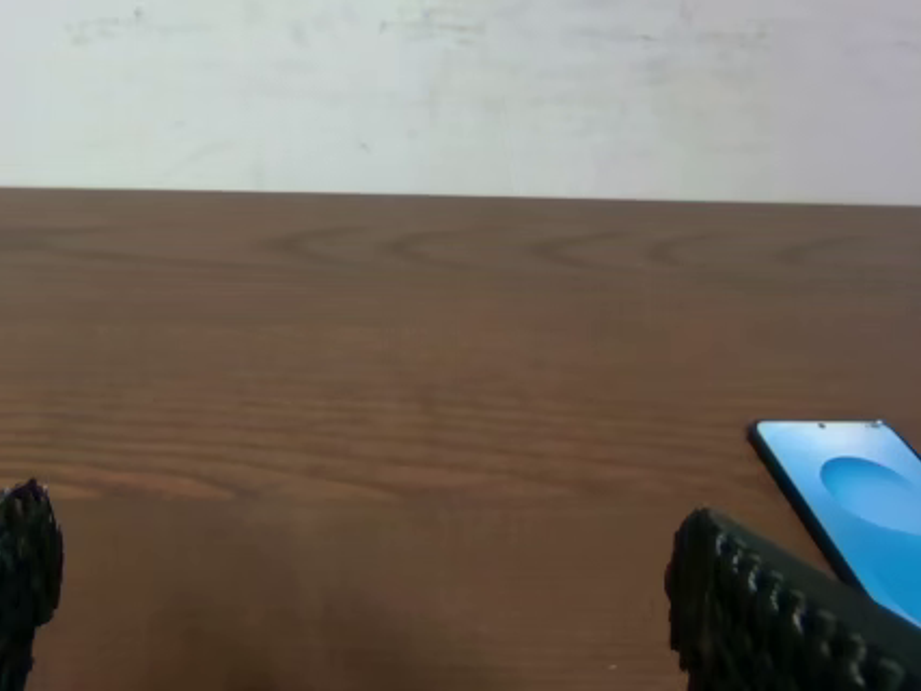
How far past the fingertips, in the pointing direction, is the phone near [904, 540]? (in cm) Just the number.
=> 15.2
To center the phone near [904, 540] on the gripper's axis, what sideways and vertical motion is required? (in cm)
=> right by 23.2 and down by 15.0
